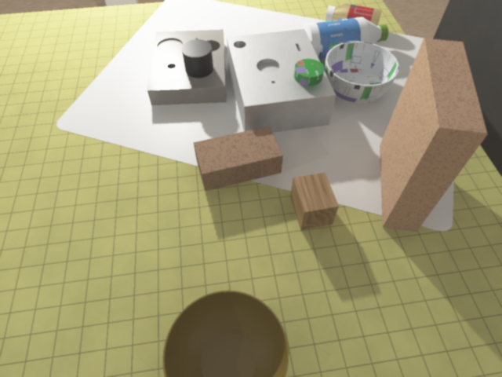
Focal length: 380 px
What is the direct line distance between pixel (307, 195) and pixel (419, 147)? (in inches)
5.6

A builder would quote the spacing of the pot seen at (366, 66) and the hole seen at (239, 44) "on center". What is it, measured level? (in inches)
8.1

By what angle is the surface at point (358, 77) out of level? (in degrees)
0

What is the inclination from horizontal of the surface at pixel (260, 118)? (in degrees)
90

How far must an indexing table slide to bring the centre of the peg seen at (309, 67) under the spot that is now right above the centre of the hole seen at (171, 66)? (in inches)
9.2

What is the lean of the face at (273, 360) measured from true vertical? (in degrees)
41

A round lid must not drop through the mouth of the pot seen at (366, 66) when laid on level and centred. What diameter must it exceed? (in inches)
4.5

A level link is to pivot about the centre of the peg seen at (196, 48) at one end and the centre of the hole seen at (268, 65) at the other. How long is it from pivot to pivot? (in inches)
4.7

